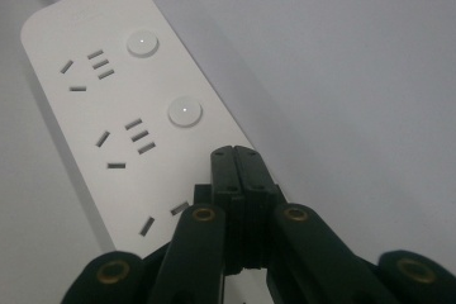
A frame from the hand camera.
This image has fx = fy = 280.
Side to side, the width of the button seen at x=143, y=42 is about 1.5 cm.
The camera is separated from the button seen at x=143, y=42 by 13.0 cm.
